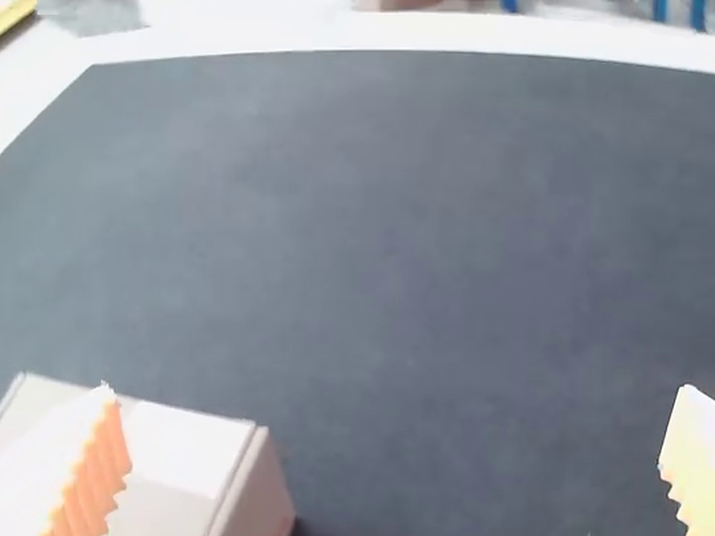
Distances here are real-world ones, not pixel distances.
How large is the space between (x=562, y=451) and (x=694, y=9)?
118.81 inches

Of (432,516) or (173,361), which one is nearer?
(432,516)

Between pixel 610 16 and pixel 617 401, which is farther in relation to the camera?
pixel 610 16

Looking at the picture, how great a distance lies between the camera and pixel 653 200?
617mm

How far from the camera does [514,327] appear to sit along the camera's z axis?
1.706 ft

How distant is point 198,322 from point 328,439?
160 mm

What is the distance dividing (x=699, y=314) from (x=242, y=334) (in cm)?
34.9

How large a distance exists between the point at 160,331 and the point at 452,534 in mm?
286

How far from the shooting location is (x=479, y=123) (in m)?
0.746

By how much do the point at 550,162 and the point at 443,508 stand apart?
1.254 ft

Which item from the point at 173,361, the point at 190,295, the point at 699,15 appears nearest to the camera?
the point at 173,361

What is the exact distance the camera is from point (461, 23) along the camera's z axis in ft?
3.195

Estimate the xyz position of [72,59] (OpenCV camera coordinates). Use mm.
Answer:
(-482, -355, 1093)

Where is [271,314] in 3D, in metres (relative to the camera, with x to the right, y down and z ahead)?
(-0.066, 0.035, 0.561)

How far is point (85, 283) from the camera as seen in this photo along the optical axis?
2.034 ft

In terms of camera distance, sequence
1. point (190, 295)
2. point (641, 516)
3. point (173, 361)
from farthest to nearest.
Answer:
point (190, 295) > point (173, 361) > point (641, 516)

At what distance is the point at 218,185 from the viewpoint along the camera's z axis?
0.712m

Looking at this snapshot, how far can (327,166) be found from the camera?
2.338ft

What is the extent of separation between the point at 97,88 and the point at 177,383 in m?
0.618

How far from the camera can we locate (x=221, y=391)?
0.505 meters

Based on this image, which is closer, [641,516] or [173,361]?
[641,516]

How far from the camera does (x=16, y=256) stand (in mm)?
671

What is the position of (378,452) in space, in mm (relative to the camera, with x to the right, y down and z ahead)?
(13, 116, 451)
